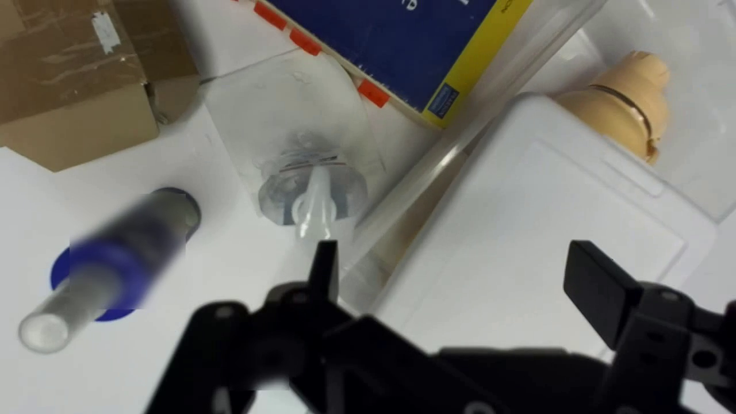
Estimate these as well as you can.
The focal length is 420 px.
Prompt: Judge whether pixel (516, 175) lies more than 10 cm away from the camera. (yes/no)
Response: yes

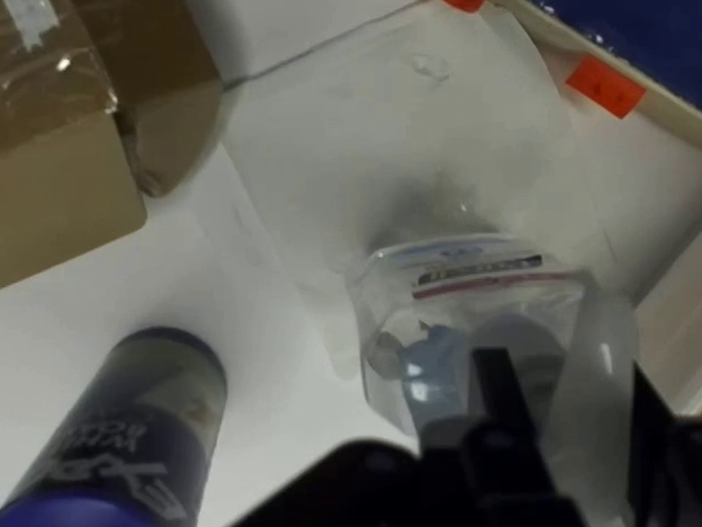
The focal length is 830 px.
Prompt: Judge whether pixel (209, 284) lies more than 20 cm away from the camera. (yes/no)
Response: yes

